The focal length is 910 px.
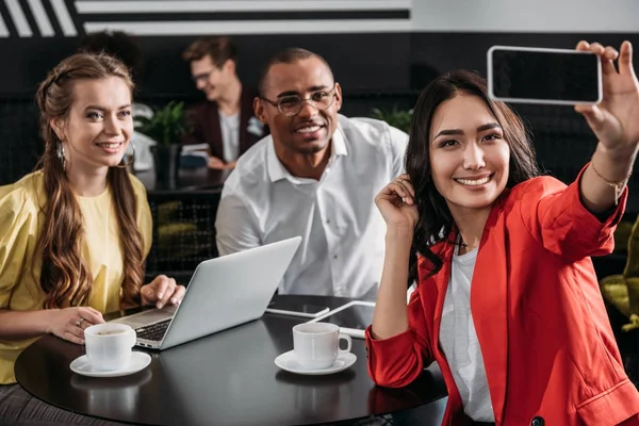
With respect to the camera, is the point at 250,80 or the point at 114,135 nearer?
the point at 114,135

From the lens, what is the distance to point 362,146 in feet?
10.2

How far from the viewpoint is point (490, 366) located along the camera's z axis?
1724 millimetres

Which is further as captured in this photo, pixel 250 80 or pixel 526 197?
pixel 250 80

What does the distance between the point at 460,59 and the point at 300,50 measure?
11.7 feet

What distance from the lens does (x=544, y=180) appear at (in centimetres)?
174

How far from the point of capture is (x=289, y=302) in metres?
2.53

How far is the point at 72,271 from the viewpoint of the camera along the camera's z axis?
2.43 metres

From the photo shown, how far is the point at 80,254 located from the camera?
247 cm

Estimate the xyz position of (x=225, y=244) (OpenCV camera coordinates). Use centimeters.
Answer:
(-32, 11, 309)

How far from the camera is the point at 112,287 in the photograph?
258 centimetres

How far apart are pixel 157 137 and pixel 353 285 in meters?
1.59

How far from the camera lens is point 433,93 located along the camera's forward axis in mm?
1886

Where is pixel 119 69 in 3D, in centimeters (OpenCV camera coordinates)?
(-58, -42, 263)

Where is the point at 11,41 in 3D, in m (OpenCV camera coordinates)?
(-2.24, -1.25, 6.59)

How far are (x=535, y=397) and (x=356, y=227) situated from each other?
1.43 meters

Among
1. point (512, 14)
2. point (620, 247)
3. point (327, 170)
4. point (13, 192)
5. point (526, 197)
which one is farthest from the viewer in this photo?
point (512, 14)

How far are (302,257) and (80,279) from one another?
0.85m

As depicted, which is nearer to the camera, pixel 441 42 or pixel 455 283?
pixel 455 283

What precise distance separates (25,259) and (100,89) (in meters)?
0.52

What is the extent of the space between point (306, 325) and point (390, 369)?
23 centimetres

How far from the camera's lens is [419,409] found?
211cm

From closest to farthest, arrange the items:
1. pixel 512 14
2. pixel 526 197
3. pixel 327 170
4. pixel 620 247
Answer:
pixel 526 197 < pixel 327 170 < pixel 620 247 < pixel 512 14
